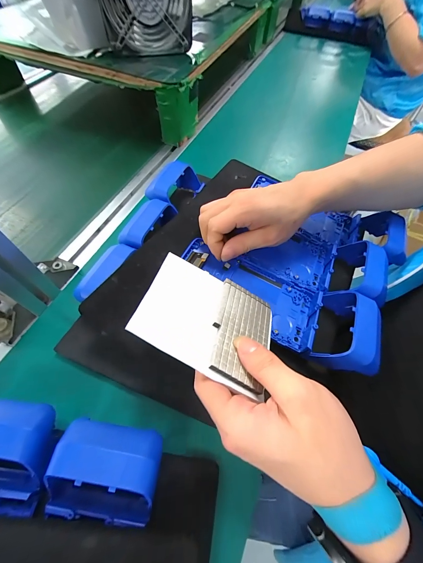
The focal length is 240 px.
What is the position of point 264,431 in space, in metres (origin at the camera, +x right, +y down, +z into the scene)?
(0.033, 0.092, 0.150)

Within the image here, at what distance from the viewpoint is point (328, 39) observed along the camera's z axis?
2.922ft

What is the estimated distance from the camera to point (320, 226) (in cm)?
36.3

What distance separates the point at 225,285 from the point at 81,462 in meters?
0.176

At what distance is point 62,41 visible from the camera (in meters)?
0.419

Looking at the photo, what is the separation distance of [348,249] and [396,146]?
131 millimetres

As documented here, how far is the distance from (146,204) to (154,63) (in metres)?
0.322

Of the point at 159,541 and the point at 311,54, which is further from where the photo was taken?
the point at 311,54

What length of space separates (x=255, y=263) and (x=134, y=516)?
26.2cm

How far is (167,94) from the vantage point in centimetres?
40.7

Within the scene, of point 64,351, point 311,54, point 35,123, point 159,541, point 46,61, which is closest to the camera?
point 159,541

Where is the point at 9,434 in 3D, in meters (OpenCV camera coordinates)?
(-0.151, 0.115, 0.182)

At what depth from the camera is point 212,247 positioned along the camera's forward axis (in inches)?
10.68

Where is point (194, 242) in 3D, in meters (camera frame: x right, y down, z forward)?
(-0.021, -0.048, 0.298)

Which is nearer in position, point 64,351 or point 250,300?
point 250,300

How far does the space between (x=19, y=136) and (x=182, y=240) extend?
46.2cm

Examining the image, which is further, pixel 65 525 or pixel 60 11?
pixel 60 11

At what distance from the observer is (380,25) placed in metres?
0.813

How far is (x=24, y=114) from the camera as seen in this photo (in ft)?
1.723

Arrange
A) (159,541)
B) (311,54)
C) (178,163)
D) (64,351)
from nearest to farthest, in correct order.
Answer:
(159,541) → (64,351) → (178,163) → (311,54)

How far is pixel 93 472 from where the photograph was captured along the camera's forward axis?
175mm

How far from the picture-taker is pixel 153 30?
424 millimetres

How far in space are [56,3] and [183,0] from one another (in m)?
0.196
